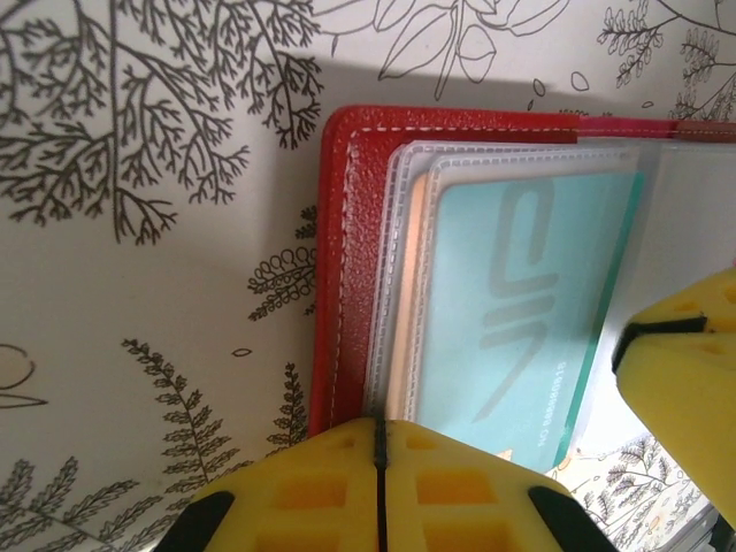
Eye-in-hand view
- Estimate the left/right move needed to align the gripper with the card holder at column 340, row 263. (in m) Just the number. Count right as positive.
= -0.007
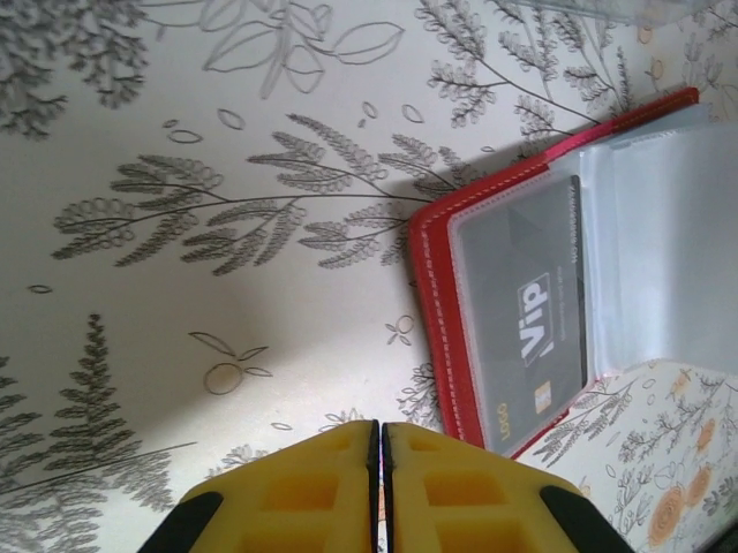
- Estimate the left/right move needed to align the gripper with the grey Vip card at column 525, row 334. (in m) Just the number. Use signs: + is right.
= 0.048
